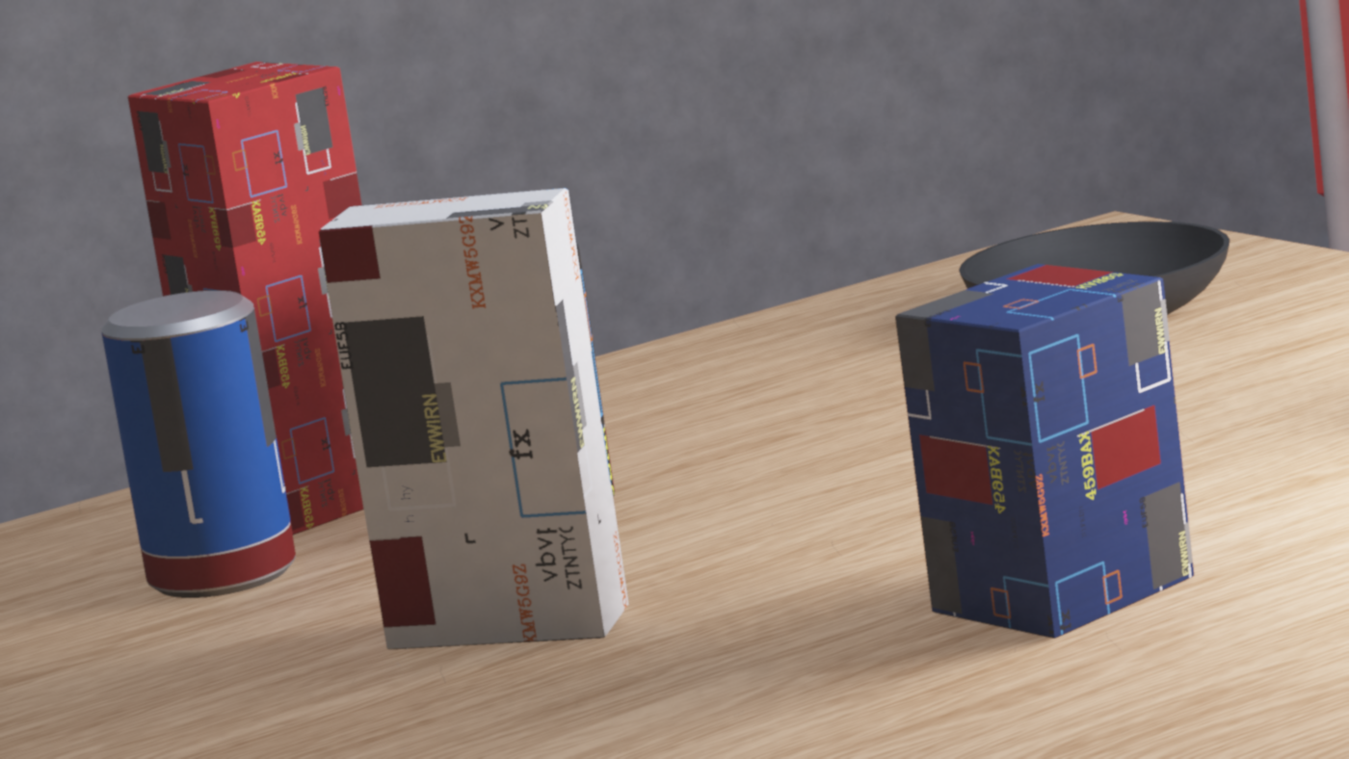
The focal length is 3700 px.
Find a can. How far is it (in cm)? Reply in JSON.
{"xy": [198, 443], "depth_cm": 157.6}
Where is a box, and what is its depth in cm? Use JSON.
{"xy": [1045, 447], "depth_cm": 138.0}
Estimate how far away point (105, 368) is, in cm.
466.3
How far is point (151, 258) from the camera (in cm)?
465.5
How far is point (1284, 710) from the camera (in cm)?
129.1
